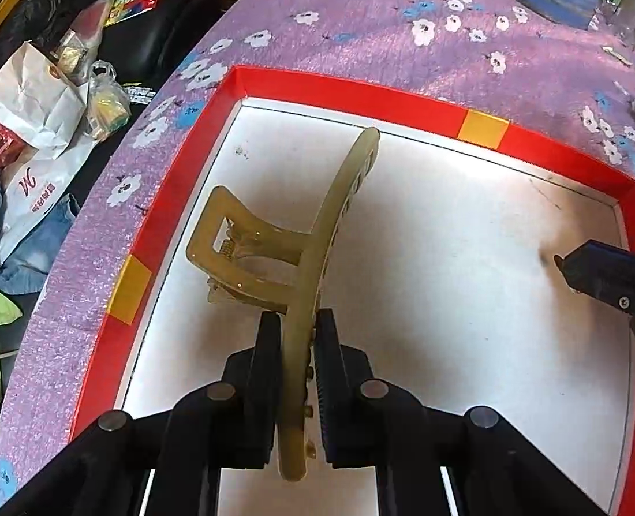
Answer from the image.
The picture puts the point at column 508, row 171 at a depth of 17.9 cm.
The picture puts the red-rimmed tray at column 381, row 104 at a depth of 17.1 cm.
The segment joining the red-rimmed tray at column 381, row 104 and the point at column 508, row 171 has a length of 8.3 cm.
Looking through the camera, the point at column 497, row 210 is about 16.8 cm away.
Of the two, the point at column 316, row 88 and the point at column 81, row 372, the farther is the point at column 316, row 88.
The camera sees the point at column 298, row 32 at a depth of 21.6 cm.
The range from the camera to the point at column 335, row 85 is 16.7 cm.
